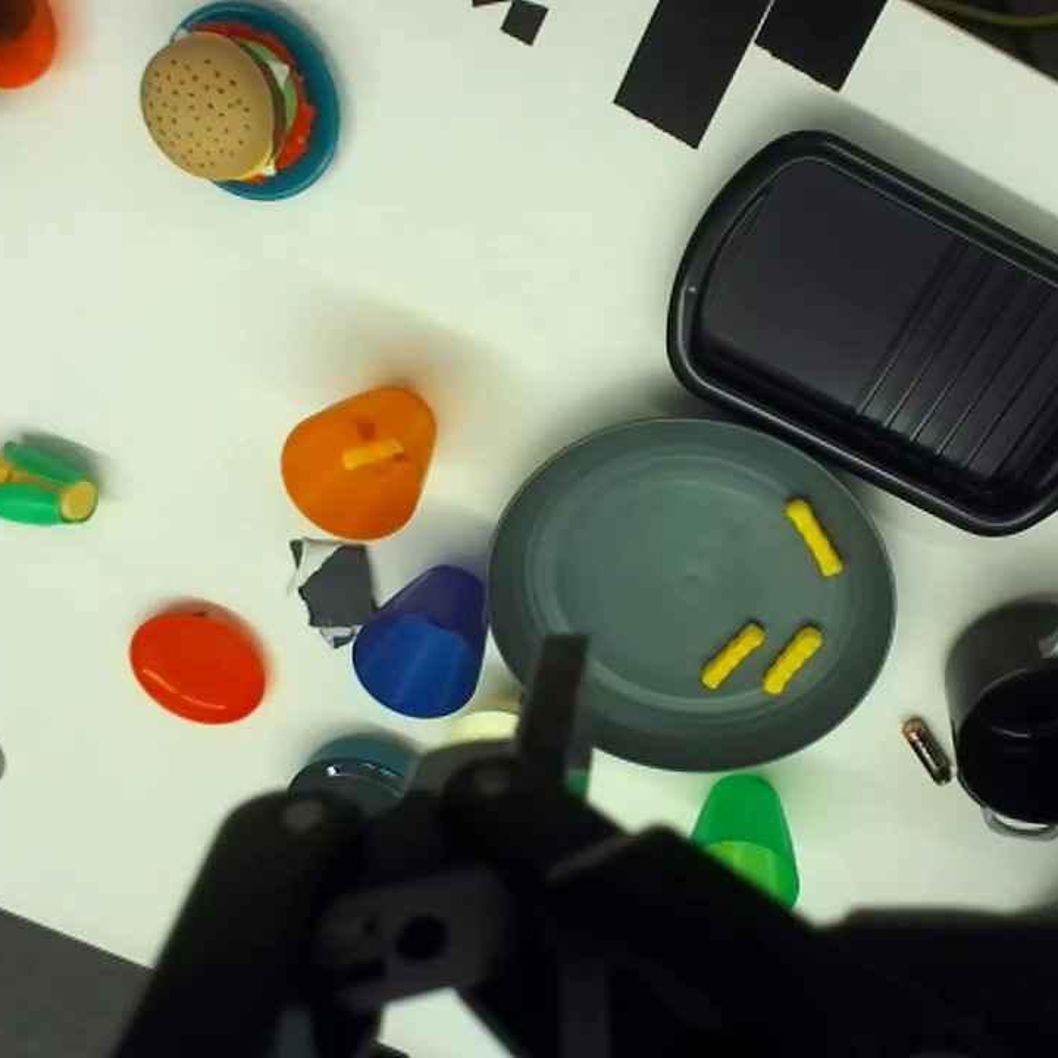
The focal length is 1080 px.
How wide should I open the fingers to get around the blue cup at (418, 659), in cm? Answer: 9.1 cm.
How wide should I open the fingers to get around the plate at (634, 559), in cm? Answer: 24.8 cm.
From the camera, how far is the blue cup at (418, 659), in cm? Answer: 64.9 cm.
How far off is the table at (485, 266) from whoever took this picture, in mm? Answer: 606 mm.
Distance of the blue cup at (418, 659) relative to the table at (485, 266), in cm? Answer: 23.5 cm.
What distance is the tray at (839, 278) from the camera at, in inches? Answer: 22.8 in.
